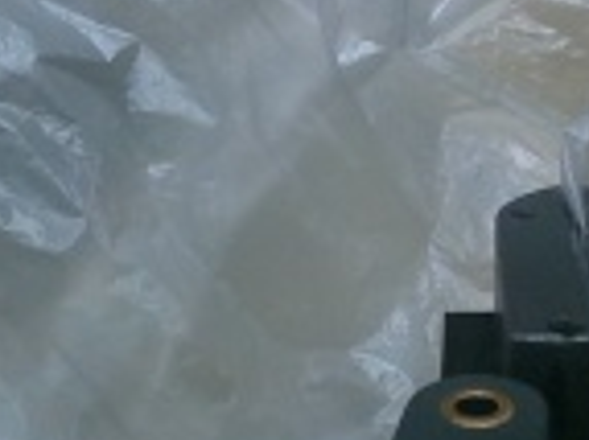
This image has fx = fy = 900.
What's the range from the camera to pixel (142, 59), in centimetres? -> 17cm or so.
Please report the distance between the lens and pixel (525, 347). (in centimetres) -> The depth is 8cm.
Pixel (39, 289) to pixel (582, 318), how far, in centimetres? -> Estimated: 12cm.
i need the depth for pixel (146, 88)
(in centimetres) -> Its depth is about 17cm.
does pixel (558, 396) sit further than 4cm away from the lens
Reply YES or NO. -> YES
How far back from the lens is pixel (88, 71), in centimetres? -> Pixel (88, 71) sits about 18cm away.
